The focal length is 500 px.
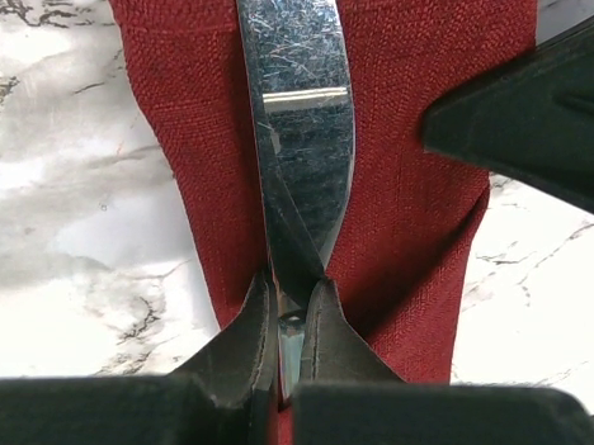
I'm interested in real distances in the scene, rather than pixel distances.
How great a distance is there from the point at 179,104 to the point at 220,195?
0.03 m

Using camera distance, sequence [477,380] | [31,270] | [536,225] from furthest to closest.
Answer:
[477,380] → [536,225] → [31,270]

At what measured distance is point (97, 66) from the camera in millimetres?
117

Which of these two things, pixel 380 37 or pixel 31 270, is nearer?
pixel 380 37

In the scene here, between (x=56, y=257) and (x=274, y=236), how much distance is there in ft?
0.21

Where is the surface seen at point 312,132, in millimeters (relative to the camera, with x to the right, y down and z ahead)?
(4, -21, 115)

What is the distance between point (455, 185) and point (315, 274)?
0.06 m

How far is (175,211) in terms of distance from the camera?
14.6 cm

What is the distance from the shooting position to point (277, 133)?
11.3cm

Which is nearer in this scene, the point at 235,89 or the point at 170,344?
the point at 235,89

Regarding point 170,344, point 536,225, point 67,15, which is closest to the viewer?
point 67,15

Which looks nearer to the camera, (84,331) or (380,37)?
(380,37)

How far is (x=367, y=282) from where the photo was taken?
167mm

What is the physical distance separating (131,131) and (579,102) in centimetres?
10.9

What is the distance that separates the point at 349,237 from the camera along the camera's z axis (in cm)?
15.3

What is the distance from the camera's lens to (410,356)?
0.18 metres

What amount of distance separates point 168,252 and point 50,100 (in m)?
0.06

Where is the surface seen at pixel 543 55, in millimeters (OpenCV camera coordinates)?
(60, -41, 117)

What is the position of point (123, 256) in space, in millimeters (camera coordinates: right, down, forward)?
(-51, 10, 150)

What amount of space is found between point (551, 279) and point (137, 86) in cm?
20.2

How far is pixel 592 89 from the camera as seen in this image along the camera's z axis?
0.11 m

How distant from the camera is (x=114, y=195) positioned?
138 millimetres

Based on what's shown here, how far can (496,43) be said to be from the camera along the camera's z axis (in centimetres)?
12.2
